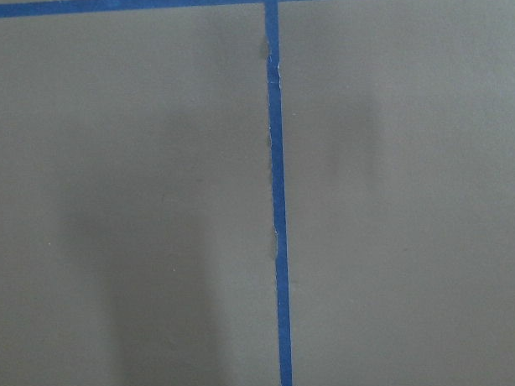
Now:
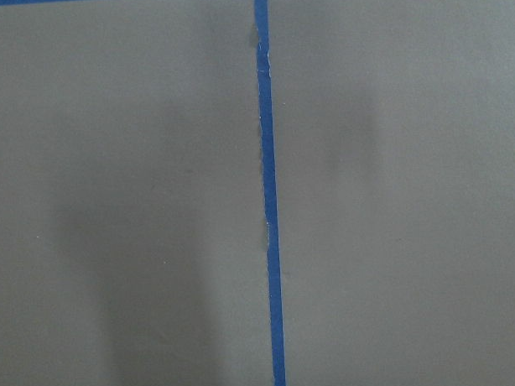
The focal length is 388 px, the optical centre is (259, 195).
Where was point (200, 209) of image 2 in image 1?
[210, 217]
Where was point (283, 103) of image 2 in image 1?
[293, 114]
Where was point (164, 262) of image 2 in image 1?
[174, 269]
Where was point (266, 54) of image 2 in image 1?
[276, 66]
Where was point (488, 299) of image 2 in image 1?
[494, 309]
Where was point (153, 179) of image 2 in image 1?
[163, 187]
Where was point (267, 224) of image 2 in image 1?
[276, 233]
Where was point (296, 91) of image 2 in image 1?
[305, 103]
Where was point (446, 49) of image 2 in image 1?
[454, 62]
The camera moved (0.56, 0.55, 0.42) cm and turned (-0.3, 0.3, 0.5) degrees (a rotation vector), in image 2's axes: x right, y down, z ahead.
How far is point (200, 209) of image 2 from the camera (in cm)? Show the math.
Same point in image 1: (210, 217)
Lens distortion: small
Without the rotation = (210, 217) rotated by (0.3, -0.3, -0.5) degrees = (208, 215)
Parallax in x = 208 − 200 = 8 px, too small to triangulate
Depth ≈ 30.8 cm
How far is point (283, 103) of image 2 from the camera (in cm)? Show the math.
Same point in image 1: (293, 114)
Lens distortion: small
Without the rotation = (293, 114) rotated by (0.3, -0.3, -0.5) degrees = (290, 112)
Parallax in y = 112 − 103 = 9 px, too small to triangulate
Depth ≈ 29.9 cm
